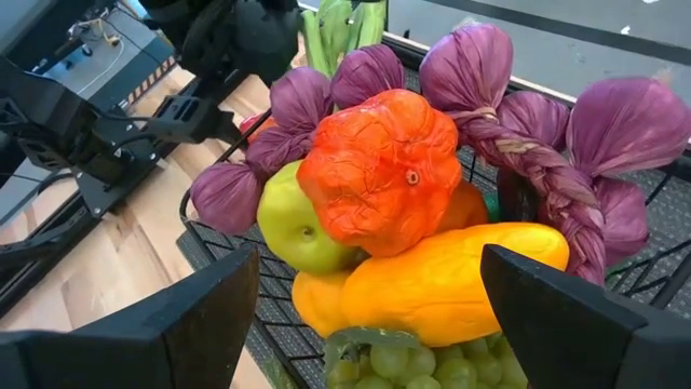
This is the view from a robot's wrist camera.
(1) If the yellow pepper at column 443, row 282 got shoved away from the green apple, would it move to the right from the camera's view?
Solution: Yes
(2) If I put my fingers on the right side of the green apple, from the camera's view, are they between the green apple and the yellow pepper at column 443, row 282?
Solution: Yes
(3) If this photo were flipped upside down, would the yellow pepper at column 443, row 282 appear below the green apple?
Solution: No
